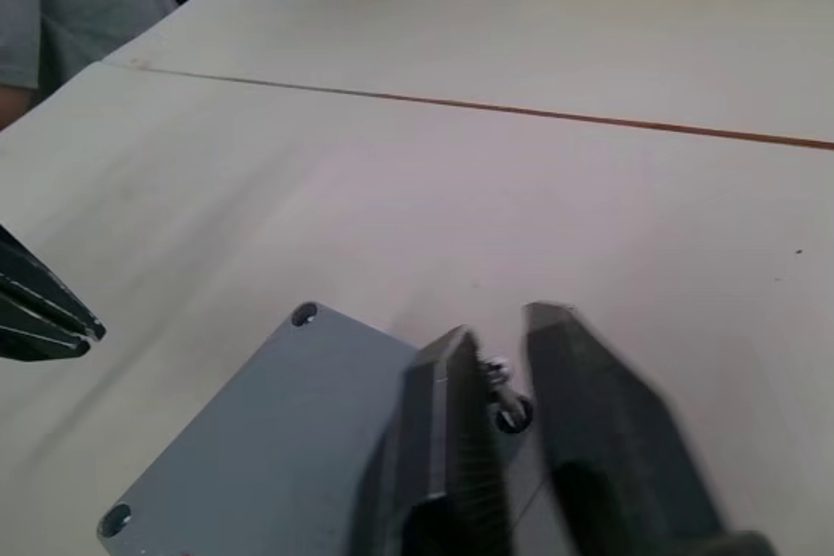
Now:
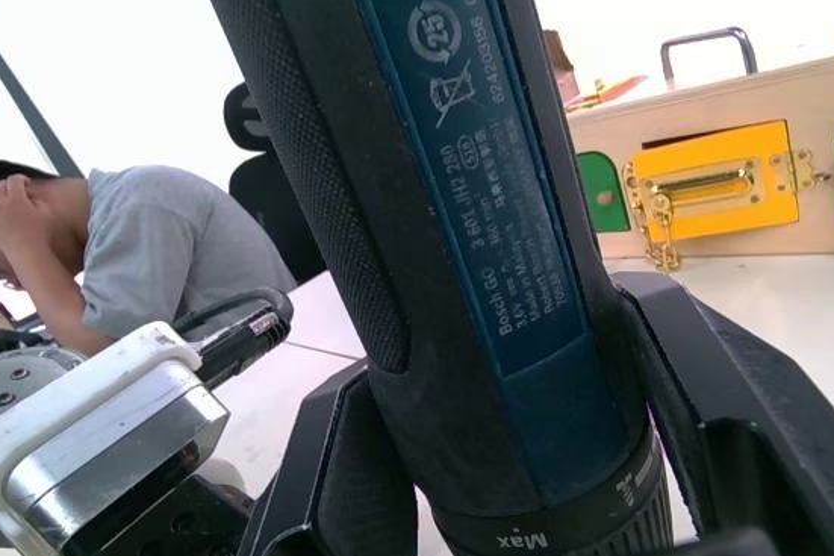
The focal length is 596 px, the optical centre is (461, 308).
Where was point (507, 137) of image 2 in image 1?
out of view
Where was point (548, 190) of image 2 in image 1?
moved
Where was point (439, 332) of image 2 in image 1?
moved
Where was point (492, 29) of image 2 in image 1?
out of view
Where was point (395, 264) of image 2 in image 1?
moved
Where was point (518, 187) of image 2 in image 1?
out of view
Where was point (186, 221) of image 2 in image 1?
out of view
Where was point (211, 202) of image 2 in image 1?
out of view
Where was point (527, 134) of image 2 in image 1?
out of view
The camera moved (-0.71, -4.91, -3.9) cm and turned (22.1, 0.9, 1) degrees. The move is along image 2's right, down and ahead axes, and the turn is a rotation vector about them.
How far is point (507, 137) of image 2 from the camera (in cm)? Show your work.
In image 1: out of view, so can't triangulate
Depth by eye ≈ 6.3 cm
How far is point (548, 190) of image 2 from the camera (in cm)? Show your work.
In image 1: it moved, so can't triangulate
Depth by eye ≈ 6.7 cm
